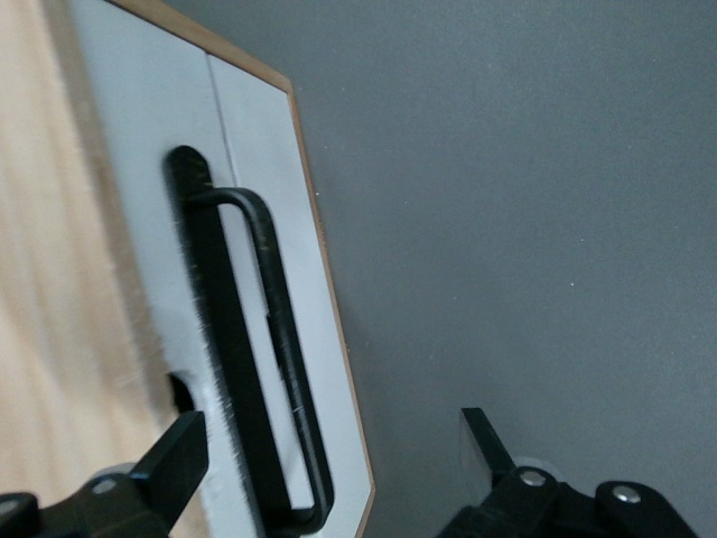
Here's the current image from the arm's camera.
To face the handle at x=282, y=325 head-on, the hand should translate 2.4 centimetres left and 3.8 centimetres up.
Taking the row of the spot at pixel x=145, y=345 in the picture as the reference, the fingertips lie below it.
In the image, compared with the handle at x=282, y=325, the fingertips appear lower.
